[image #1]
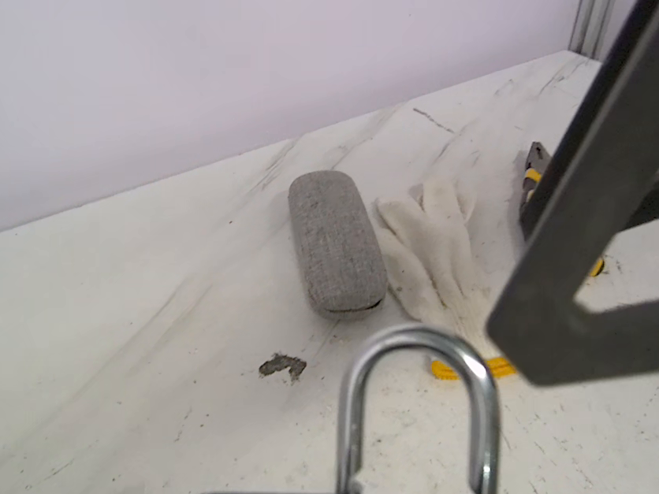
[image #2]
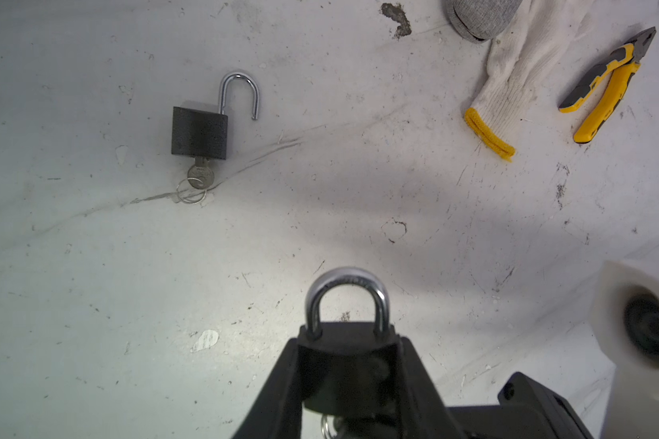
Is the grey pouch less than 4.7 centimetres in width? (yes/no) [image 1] no
